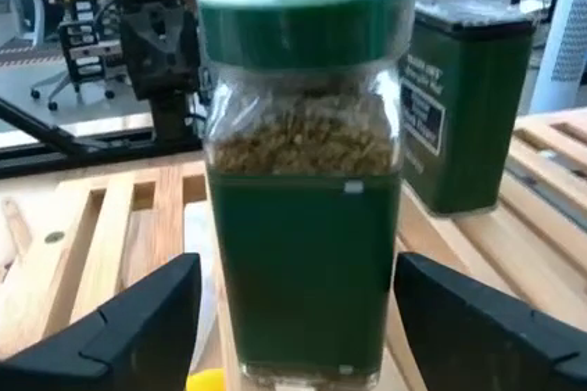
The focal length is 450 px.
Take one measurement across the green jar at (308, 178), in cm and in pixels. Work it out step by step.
Physical size ≈ 3.8 cm
Edge pixels: (208, 178), (398, 178)
Size in pixels = 398 − 208 = 190 px
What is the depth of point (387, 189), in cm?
8.8
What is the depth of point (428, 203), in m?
0.205
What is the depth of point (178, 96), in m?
0.622
